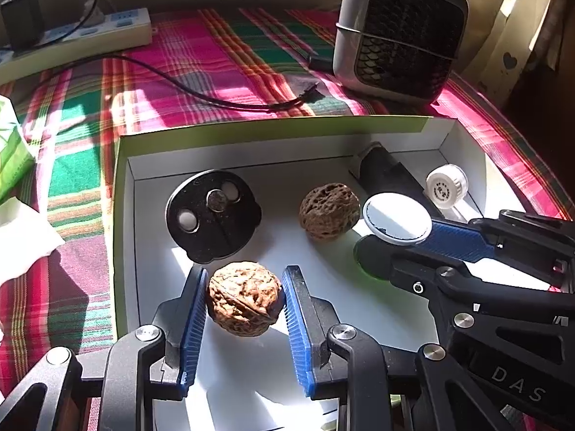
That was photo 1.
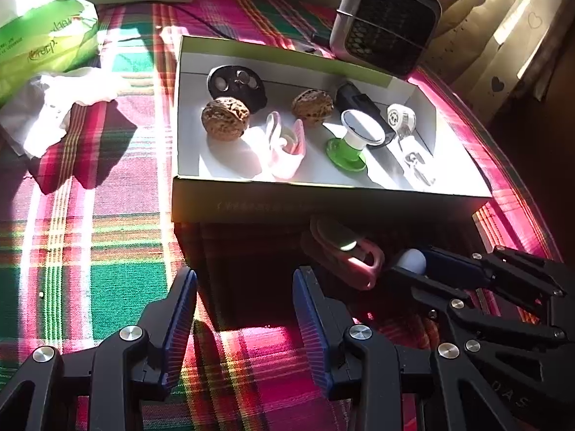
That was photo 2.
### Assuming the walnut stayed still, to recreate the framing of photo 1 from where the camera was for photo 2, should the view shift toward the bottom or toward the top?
toward the top

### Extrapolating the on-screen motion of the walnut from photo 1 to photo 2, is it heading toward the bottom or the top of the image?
the top

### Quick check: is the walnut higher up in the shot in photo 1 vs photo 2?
no

